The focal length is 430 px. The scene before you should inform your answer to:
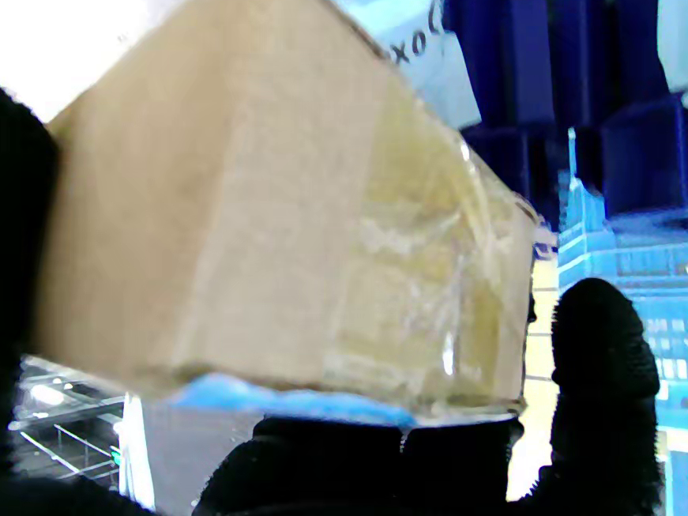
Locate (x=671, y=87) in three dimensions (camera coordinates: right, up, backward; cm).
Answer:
(10.4, 5.4, -13.4)

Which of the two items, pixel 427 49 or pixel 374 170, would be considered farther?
pixel 427 49

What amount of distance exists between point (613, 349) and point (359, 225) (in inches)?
3.19

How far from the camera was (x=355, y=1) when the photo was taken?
0.214 metres

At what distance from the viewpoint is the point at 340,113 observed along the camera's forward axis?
0.062 m

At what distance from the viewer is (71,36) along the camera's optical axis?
0.286 meters

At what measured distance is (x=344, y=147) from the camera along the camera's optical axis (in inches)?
2.47

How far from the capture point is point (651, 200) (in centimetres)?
14.8

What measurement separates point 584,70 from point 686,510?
367mm

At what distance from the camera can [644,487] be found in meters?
0.094

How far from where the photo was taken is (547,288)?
1.389 ft

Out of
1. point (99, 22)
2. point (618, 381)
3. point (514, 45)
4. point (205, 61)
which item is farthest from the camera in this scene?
point (99, 22)

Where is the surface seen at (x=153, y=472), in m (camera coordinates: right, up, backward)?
(-0.378, -0.426, -0.855)

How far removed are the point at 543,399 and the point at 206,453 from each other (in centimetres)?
62.6

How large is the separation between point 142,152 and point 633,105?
167 millimetres

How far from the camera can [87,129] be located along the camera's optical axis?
71 millimetres

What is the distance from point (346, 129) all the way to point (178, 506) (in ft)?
3.116

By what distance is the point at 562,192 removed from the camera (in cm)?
17.7

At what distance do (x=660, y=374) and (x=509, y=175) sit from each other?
0.985ft

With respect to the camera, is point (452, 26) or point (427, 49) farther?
point (427, 49)

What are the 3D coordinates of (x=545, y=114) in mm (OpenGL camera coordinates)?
(75, 53, -159)

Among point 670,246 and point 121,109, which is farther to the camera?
point 670,246

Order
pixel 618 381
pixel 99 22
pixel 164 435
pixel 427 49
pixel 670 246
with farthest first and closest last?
pixel 164 435 > pixel 670 246 > pixel 99 22 > pixel 427 49 > pixel 618 381
